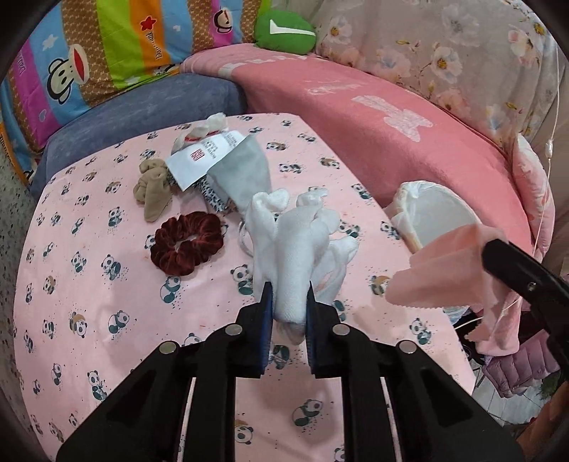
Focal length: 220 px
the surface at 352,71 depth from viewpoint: 30 in
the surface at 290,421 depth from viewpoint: 6 in
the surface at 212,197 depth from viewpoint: 9 in
